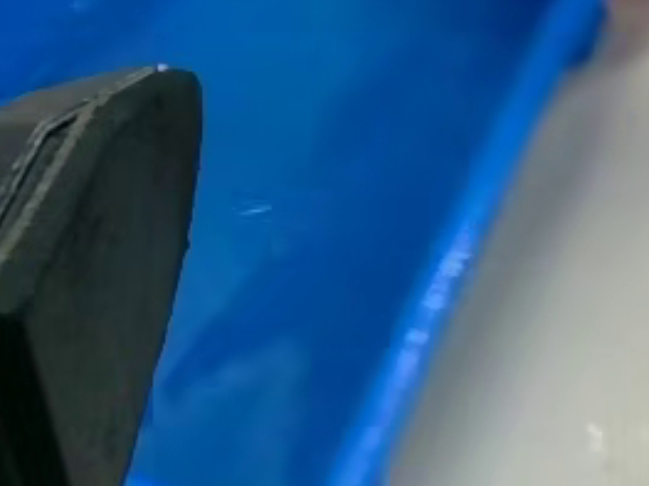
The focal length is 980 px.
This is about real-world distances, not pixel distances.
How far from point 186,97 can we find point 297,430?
17.4 centimetres

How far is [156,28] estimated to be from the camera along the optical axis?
36.0 cm

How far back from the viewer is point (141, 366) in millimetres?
86

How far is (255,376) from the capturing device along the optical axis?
0.266 m

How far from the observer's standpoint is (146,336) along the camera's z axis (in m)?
0.087

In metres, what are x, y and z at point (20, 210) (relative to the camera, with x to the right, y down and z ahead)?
(-0.020, -0.002, 0.066)

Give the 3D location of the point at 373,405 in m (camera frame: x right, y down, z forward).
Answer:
(0.010, 0.033, 0.204)

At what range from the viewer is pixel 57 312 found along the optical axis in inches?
2.60

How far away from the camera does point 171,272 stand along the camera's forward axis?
95mm

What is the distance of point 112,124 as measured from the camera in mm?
75

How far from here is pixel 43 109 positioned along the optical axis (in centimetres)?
7.8

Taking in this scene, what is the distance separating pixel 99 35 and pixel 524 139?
0.569ft

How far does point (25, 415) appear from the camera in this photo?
0.216ft

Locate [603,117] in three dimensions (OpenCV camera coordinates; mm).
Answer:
(101, -46, 338)
